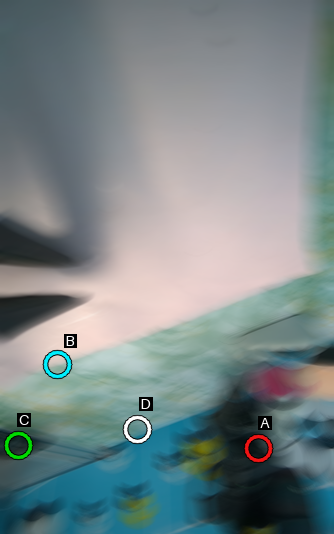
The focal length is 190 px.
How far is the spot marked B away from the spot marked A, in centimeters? Approx. 27.3 centimeters
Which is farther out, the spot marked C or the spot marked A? The spot marked C
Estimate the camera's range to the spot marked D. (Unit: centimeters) Approx. 46.9 centimeters
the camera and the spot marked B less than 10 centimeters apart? No
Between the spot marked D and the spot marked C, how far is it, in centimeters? Approx. 23.1 centimeters
